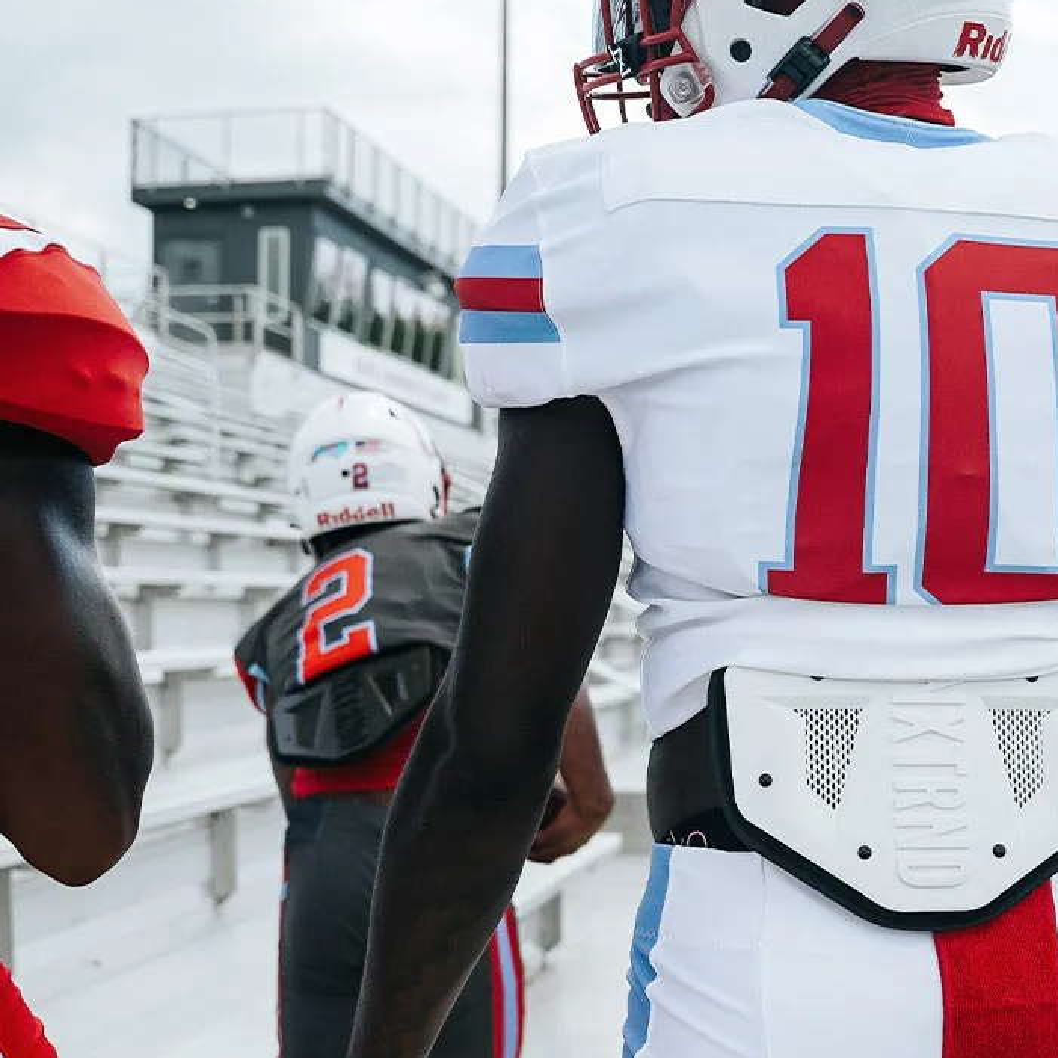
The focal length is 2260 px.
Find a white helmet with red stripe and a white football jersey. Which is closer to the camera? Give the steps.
White helmet with red stripe: pixel (364, 467), depth ~ 312.5 cm
White football jersey: pixel (871, 382), depth ~ 158.8 cm
Comparison: 158.8 < 312.5
Answer: white football jersey
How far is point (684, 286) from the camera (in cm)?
157.0
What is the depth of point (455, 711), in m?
1.65
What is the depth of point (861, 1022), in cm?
156.5
